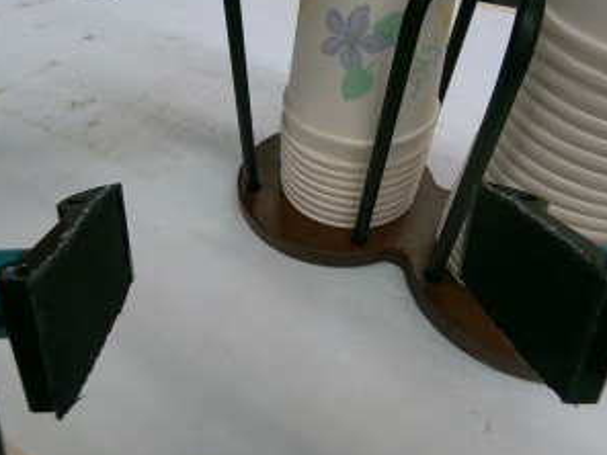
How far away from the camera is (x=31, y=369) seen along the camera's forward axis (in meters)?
0.068

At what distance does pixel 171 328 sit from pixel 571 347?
0.520 ft

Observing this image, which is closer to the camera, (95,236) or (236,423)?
(95,236)

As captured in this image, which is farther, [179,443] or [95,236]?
[179,443]

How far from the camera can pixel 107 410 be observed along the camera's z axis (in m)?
0.164

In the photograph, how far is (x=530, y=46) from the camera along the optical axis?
12.7cm

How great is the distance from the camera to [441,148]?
29.0 centimetres

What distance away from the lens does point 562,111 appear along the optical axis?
135 mm

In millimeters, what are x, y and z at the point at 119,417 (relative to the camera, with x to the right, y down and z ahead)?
(-70, 73, 163)

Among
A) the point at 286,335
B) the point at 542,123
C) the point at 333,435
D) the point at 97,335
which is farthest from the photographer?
the point at 286,335

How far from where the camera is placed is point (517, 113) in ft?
0.489

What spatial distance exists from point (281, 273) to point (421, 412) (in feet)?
0.277

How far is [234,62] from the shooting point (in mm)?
184

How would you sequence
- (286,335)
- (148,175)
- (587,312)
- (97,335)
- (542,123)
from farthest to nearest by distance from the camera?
1. (148,175)
2. (286,335)
3. (542,123)
4. (97,335)
5. (587,312)

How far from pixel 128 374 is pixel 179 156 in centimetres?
14.3

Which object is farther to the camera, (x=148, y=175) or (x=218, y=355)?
(x=148, y=175)

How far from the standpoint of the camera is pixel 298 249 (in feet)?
0.709

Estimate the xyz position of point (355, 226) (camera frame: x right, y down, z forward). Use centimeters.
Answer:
(2.4, 0.0, 21.1)

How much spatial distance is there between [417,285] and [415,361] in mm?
34

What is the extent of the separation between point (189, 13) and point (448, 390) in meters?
0.406

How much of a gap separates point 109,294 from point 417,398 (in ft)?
0.428

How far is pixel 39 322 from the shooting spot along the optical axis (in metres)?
0.066

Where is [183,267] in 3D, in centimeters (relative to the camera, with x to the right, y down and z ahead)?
(-5.9, 2.0, 21.3)
